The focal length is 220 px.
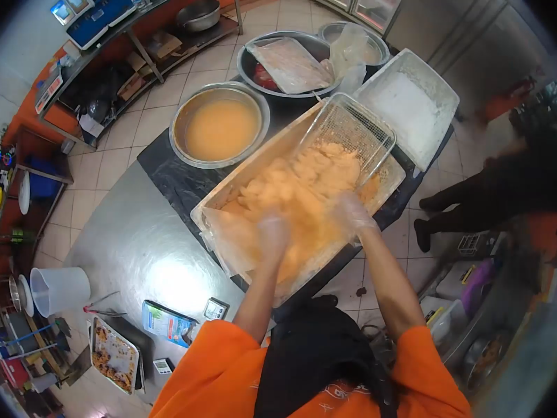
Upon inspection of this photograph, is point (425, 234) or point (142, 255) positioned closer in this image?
point (142, 255)

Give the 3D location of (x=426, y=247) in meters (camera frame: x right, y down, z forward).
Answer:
(1.237, 0.302, 1.451)

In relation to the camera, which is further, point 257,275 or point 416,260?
point 416,260

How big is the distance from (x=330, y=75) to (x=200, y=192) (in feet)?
1.97

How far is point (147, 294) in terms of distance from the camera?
2.041ft

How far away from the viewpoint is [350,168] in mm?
591

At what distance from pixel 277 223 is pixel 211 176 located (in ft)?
1.06

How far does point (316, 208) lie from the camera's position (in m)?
0.66

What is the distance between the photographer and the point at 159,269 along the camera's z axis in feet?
2.12

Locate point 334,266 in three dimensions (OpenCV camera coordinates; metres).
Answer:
(0.182, 0.185, 0.662)

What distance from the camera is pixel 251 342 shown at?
1.126ft

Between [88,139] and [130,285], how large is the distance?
5.591 feet

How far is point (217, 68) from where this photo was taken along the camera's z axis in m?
1.59

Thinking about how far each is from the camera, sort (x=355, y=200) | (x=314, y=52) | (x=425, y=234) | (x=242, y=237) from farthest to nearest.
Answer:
(x=425, y=234)
(x=314, y=52)
(x=242, y=237)
(x=355, y=200)

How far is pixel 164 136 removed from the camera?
720 mm

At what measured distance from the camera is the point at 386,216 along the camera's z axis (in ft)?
2.16

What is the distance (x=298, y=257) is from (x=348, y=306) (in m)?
1.01

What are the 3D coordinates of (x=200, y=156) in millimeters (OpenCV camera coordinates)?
(-255, -176, 658)

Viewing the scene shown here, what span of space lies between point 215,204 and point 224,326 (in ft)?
1.06

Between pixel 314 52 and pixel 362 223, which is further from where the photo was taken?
pixel 314 52

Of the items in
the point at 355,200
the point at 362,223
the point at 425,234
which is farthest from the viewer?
the point at 425,234

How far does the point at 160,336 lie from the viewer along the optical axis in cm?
57.5

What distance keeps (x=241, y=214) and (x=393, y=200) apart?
0.51 metres
